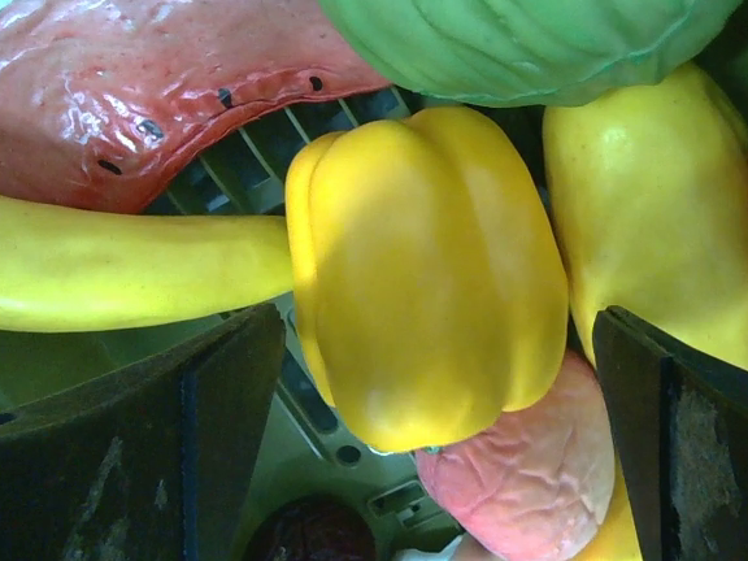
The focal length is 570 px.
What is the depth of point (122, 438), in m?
0.079
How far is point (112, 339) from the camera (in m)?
0.199
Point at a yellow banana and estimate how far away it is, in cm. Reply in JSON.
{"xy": [13, 265], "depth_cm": 13.4}
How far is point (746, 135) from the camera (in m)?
0.145
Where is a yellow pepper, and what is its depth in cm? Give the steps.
Location: (434, 307)
Edge pixels: (383, 120), (466, 437)
Apparent span = √((466 - 383)² + (437 - 120)²) = 328 px
Actual span ≈ 7.6 cm
Distance = focal length · actual span / apparent span = 570 · 7.6 / 328 = 13.2 cm
